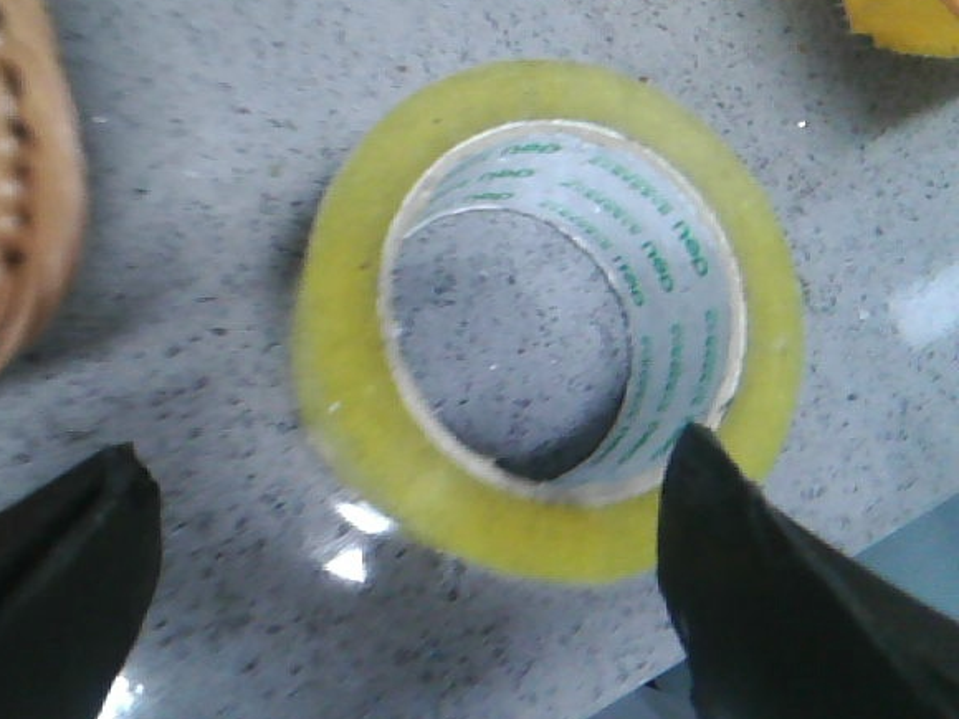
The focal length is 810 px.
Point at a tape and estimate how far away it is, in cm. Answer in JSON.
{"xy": [574, 147], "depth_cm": 18.3}
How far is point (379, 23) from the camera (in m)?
0.225
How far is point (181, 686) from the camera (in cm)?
18.0
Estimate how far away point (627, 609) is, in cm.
20.7
